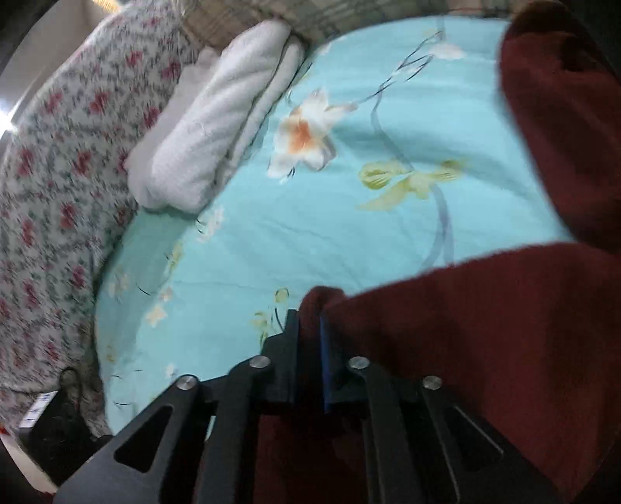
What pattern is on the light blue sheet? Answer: Flowers on branches
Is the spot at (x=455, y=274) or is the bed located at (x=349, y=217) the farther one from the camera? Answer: The bed located at (x=349, y=217)
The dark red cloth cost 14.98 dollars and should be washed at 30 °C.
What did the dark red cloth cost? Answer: 14.98 dollars
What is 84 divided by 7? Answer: 84 divided by 7 is 12.
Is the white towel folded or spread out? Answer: Folded
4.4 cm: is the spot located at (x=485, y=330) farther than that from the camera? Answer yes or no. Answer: Yes
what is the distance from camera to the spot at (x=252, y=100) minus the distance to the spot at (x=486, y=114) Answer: 16 cm
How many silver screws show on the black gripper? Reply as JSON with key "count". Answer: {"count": 4}
